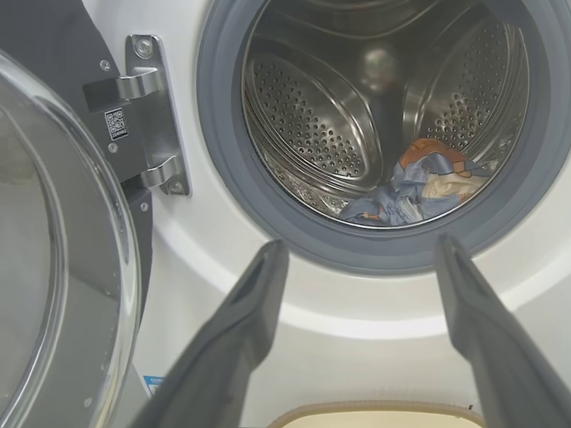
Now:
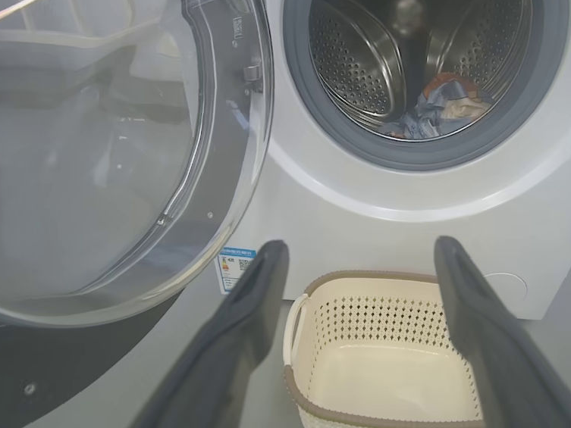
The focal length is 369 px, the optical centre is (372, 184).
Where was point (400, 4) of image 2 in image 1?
[368, 57]
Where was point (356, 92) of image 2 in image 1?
[325, 154]
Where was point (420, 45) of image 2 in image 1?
[394, 101]
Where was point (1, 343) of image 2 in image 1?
out of view
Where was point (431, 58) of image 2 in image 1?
[407, 115]
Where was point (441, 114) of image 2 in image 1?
[423, 192]
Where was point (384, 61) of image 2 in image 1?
[353, 120]
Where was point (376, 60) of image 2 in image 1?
[344, 119]
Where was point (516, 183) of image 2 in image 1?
[523, 286]
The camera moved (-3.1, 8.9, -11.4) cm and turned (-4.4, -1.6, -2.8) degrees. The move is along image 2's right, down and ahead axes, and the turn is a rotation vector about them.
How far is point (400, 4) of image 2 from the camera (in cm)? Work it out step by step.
Same point in image 1: (368, 57)
Lens distortion: small
With the camera's turn undone = (368, 57) rotated by (4.4, 1.6, 2.8) degrees = (385, 25)
Parallax in y = 25 − 4 = 21 px
Pixels from centre = 25 − 184 = -159 px
Depth = (focal length × move down − pixels from centre × move ahead) / parallax = (369 × 8.9 − (-159) × (-11.4)) / 21 = (3284.1 − 1812.6) / 21 = 1471.5 / 21 = 70.1 cm
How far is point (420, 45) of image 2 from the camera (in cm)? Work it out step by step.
Same point in image 1: (394, 101)
Lens distortion: small
With the camera's turn undone = (394, 101) rotated by (4.4, 1.6, 2.8) degrees = (410, 72)
Parallax in y = 72 − 45 = 27 px
Pixels from centre = 72 − 184 = -112 px
Depth = (focal length × move down − pixels from centre × move ahead) / parallax = (369 × 8.9 − (-112) × (-11.4)) / 27 = (3284.1 − 1276.8) / 27 = 2007.3 / 27 = 74.3 cm
